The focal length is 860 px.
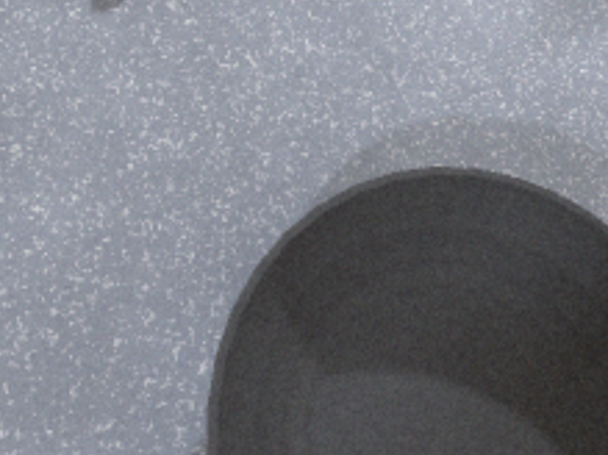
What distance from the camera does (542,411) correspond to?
0.987ft

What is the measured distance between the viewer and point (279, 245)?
270 millimetres

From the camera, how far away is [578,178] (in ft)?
1.124

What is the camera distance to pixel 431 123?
0.338 m

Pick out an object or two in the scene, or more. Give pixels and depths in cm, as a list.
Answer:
- bowl (470, 445): 29.2 cm

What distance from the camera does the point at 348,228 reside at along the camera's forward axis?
0.945 feet

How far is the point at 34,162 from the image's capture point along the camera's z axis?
0.985ft
